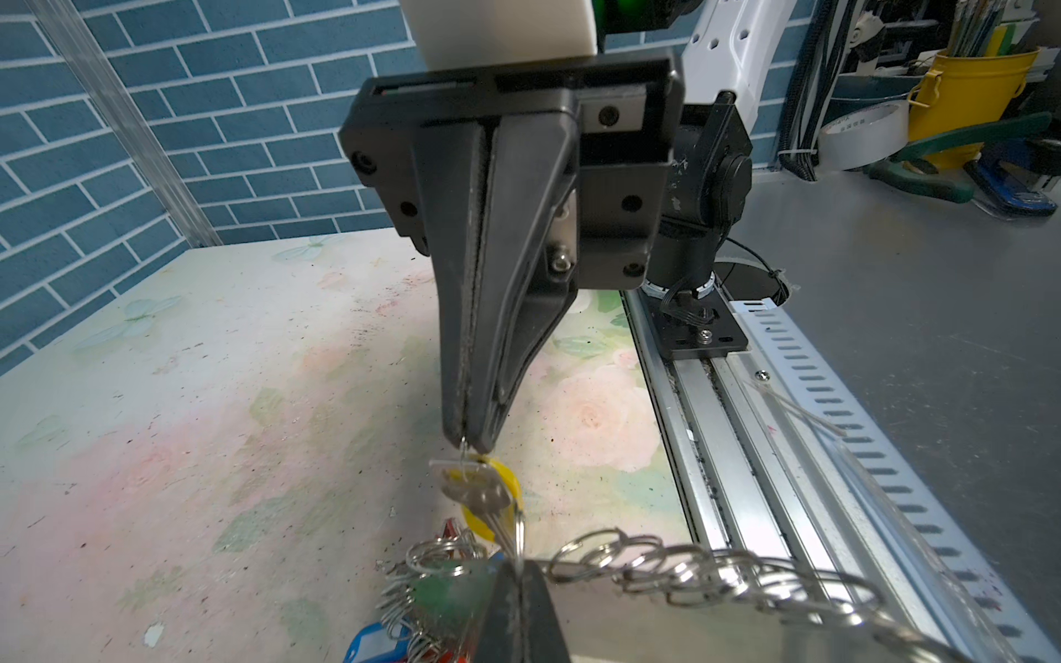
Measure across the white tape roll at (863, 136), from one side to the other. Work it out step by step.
Real span ≈ 7.6 cm
Edge pixels: (855, 111), (869, 163)
Apparent span = sqrt((869 - 855)^2 + (163 - 111)^2) = 54 px
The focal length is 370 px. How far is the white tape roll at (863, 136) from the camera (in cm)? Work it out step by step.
Depth = focal length * real span / apparent span = 370 * 7.6 / 54 = 52.1 cm
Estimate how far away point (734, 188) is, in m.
0.262
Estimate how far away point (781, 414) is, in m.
0.264
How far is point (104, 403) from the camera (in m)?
0.368
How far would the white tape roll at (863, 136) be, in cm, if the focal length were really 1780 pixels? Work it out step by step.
Depth = focal length * real span / apparent span = 1780 * 7.6 / 54 = 250.5 cm
